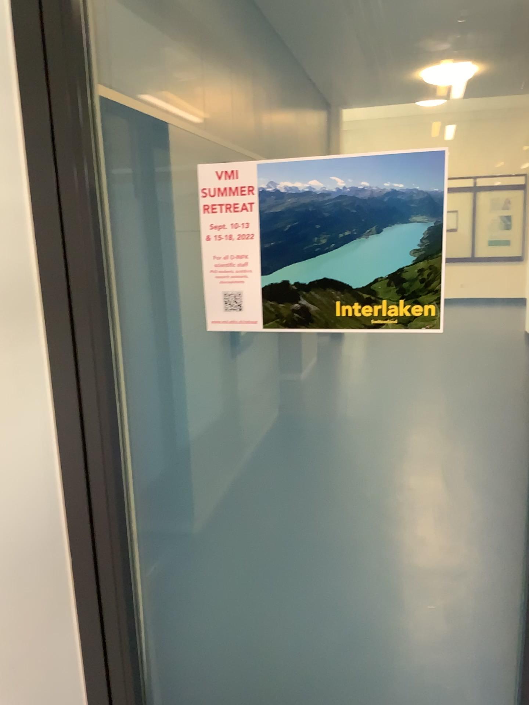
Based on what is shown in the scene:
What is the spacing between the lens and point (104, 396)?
1.17m

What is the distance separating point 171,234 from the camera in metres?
2.87

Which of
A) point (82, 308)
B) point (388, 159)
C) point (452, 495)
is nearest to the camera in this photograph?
point (388, 159)

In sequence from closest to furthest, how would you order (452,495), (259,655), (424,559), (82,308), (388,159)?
(388,159)
(82,308)
(259,655)
(424,559)
(452,495)

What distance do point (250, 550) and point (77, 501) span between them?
74.8 inches

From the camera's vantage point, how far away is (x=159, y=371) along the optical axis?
3.06 metres

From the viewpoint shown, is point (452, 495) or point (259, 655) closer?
point (259, 655)

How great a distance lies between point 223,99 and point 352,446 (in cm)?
250

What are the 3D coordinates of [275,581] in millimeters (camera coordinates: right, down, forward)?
(55, 1072, 2680)

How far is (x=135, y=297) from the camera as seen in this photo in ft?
9.67

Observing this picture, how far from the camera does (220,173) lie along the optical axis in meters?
1.04

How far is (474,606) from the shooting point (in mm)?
2475

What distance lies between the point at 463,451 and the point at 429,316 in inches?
135

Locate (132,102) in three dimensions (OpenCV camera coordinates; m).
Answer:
(-0.53, -0.98, 2.38)

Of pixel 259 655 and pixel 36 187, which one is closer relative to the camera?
pixel 36 187

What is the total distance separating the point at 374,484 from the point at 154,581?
5.01ft

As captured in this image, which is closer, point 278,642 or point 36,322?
point 36,322

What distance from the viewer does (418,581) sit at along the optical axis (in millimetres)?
2658

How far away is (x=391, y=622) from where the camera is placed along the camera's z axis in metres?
2.38

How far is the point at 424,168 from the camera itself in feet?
3.11

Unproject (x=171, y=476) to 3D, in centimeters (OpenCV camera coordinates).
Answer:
(-49, 70, 313)

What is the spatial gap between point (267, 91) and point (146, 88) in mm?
2183

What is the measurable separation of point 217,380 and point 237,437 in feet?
1.89
